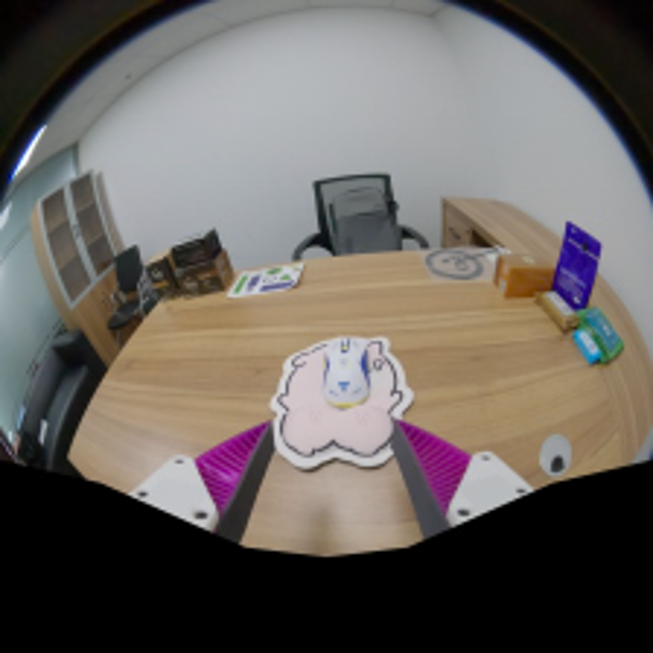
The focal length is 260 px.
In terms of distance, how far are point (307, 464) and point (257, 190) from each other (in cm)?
173.9

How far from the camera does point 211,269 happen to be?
64.4cm

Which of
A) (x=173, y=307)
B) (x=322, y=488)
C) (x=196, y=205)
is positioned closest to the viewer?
(x=322, y=488)

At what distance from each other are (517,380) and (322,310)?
1.294ft

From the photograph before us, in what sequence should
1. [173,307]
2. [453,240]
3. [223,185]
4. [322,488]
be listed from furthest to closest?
[223,185], [453,240], [173,307], [322,488]

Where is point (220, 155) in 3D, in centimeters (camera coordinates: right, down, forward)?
(-74.7, -118.7, 136.8)

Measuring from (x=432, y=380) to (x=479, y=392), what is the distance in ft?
0.244

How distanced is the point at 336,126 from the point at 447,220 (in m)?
0.892

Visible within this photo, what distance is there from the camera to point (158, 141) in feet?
3.993

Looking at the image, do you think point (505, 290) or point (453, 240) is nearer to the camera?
point (505, 290)

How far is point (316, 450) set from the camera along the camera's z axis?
282 mm

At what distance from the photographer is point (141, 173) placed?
4.512ft

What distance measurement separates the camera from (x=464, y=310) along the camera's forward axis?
448mm

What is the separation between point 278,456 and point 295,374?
13.8 cm

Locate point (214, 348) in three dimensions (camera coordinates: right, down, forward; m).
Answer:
(-0.232, 0.046, 0.489)

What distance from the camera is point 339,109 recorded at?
1137 mm

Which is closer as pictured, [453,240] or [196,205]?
[453,240]

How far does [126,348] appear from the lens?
0.558 metres

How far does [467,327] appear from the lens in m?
0.410

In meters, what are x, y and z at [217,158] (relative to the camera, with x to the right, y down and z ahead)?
(-0.772, -1.174, 1.381)

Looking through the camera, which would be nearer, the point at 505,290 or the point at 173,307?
the point at 505,290

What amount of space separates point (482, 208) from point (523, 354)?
39.82 inches

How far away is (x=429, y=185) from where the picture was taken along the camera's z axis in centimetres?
138.9
